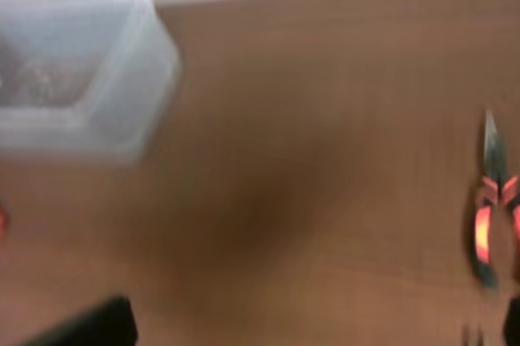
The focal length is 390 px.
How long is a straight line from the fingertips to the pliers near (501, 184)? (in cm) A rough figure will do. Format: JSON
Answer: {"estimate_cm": 29}
